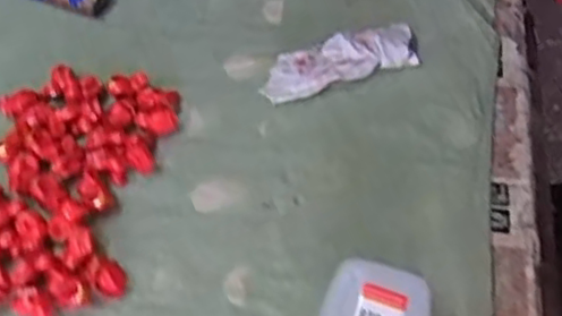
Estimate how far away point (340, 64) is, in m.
0.391
